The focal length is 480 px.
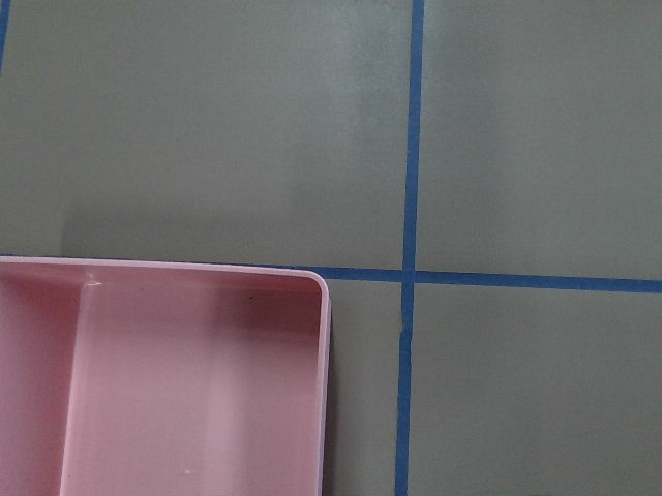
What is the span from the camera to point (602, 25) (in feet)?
1.355

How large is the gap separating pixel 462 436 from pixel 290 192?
0.249 meters

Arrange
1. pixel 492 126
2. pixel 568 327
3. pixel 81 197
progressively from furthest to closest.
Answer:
pixel 81 197, pixel 492 126, pixel 568 327

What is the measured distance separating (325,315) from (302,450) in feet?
0.506

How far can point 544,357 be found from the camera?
1.263 feet

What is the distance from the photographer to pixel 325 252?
413mm

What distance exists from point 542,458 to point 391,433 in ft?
0.391

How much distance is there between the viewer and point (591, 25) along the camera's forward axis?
414 millimetres

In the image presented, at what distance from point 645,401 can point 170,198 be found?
16.93 inches

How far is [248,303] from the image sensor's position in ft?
1.350

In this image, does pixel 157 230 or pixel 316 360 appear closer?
pixel 316 360

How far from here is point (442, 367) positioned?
0.392 meters

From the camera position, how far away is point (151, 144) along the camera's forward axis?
44.1 cm

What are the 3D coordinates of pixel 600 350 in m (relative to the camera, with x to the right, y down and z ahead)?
(0.214, 0.084, 0.382)

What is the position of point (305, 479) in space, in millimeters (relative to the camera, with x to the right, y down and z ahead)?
(-22, 191, 390)

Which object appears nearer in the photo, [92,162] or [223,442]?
[223,442]

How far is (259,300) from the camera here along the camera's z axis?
1.348ft

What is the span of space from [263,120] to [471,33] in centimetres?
20.0

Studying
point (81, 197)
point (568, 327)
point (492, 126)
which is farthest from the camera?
point (81, 197)

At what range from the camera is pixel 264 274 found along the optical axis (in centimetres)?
31.8

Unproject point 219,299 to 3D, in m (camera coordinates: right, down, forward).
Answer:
(-0.097, 0.046, 0.414)

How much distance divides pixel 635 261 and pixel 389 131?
0.750 ft

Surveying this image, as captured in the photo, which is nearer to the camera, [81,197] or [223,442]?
[223,442]
